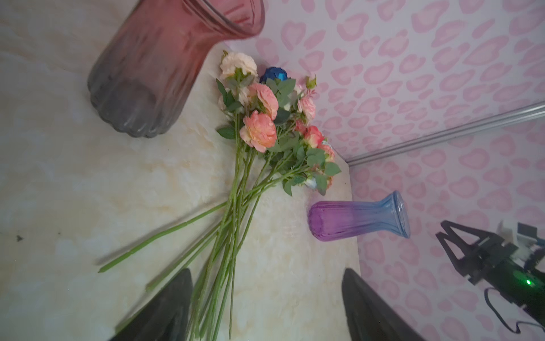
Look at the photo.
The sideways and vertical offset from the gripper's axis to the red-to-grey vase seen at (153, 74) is 0.102 m to the left and 0.083 m up.
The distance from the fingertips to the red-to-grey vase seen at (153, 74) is 0.191 m.
